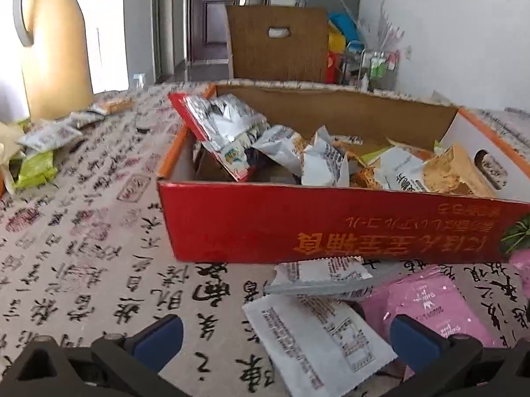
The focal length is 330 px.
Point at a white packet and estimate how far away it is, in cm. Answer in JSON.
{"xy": [320, 345], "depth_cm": 17.2}
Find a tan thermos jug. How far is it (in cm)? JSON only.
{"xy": [49, 22], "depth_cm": 34.7}
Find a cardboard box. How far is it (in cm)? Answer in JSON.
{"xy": [216, 221], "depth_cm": 20.4}
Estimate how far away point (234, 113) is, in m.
0.25
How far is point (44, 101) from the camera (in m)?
0.43
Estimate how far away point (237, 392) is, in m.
0.16
